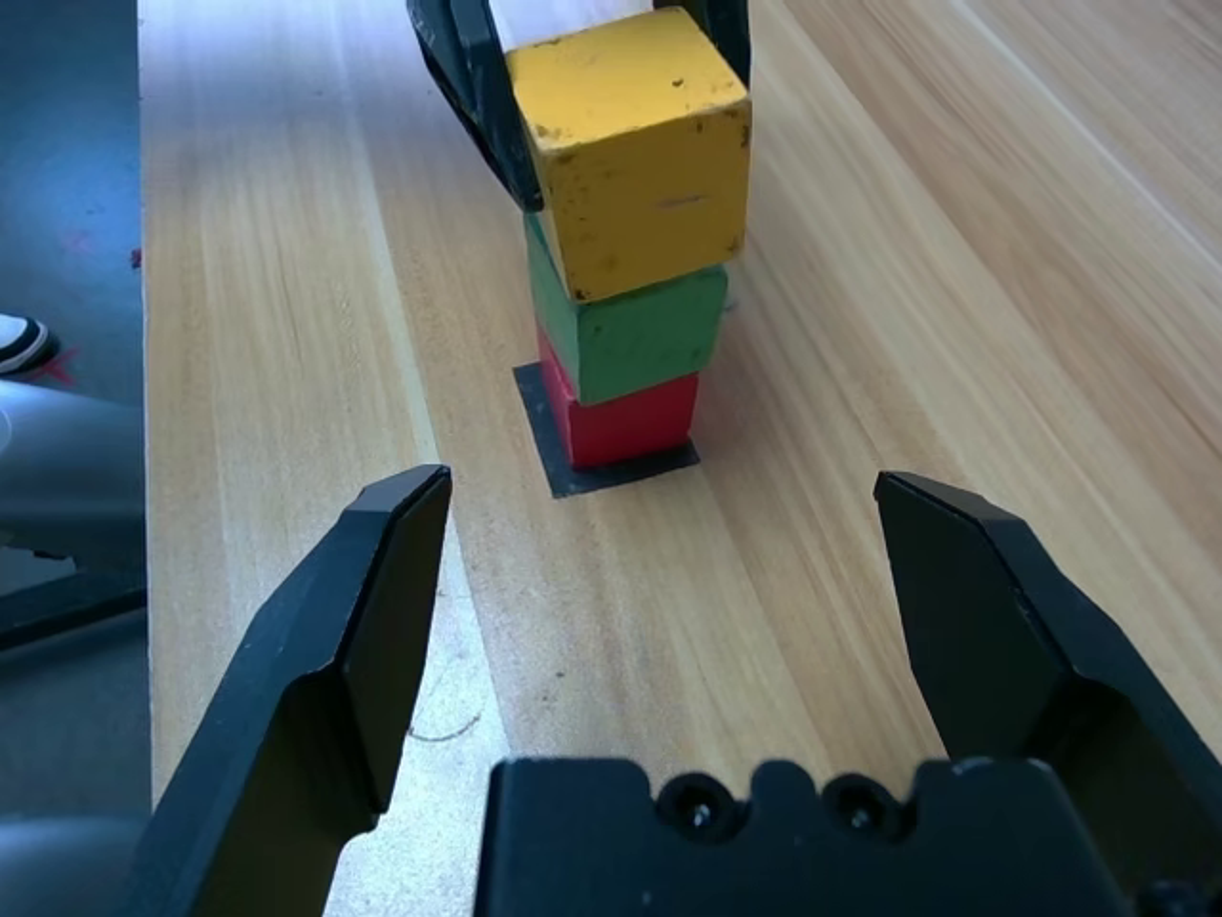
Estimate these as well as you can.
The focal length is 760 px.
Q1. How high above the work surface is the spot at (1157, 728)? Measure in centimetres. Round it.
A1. 13

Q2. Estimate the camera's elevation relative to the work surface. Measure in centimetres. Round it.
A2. 21

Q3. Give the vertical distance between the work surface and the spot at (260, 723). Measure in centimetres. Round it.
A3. 13

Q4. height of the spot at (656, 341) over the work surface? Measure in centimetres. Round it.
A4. 6

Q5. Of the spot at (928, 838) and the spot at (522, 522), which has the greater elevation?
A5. spot at (928, 838)

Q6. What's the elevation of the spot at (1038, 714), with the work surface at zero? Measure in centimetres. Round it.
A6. 12

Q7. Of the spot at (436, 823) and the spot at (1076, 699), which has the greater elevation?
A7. spot at (1076, 699)

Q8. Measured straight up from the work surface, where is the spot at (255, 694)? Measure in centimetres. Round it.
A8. 13

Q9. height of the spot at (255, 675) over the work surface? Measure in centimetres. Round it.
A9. 13

